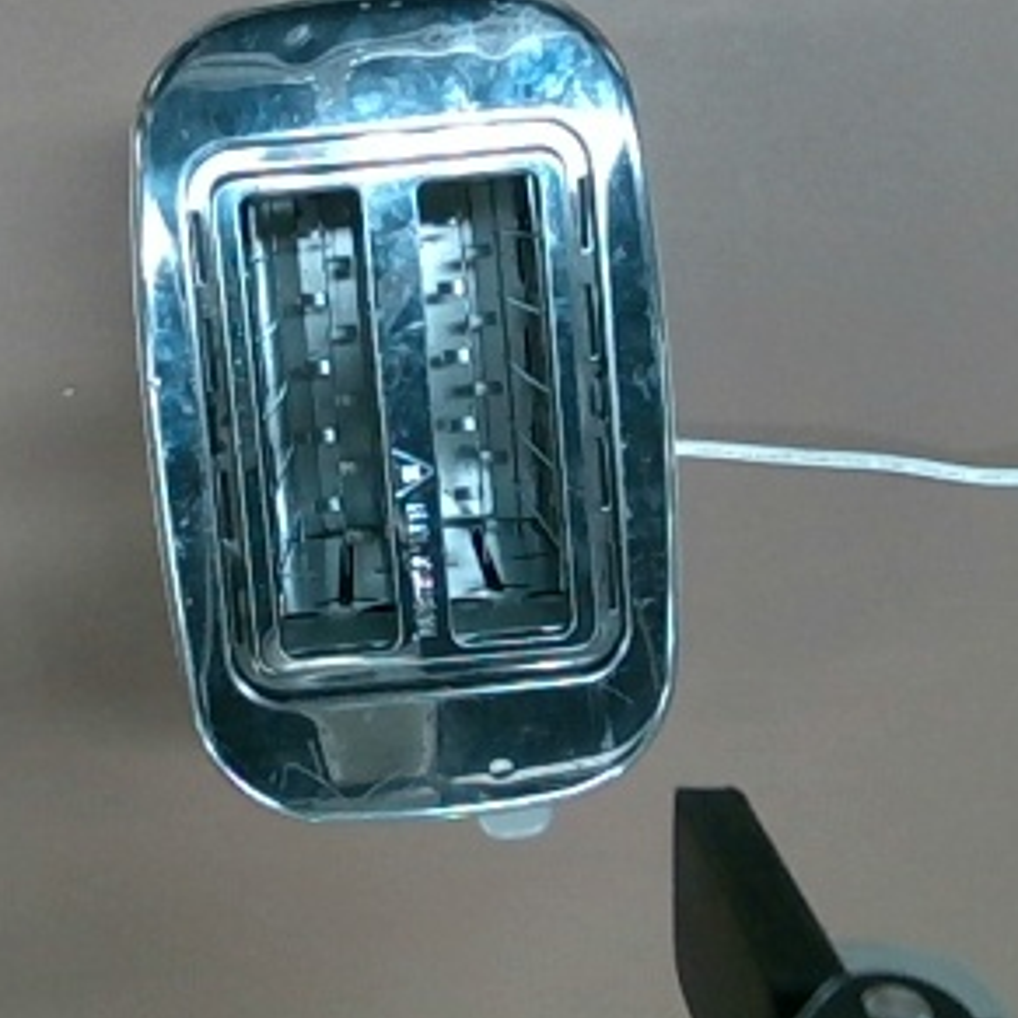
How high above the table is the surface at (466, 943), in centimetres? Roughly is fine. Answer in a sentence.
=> Measured up from the table, the surface at (466, 943) is at 0cm.
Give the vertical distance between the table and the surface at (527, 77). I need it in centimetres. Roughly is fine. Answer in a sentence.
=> The surface at (527, 77) is 18cm above the table.
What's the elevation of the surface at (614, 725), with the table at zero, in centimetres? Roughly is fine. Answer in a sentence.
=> The surface at (614, 725) is 18cm above the table.
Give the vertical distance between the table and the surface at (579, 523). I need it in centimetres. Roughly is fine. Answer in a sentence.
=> Measured up from the table, the surface at (579, 523) is at 17cm.
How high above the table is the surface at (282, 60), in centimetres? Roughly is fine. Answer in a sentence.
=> Relative to the table, the height of the surface at (282, 60) is 18cm.
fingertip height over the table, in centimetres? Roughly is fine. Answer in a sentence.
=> The fingertips are 41cm off the table.
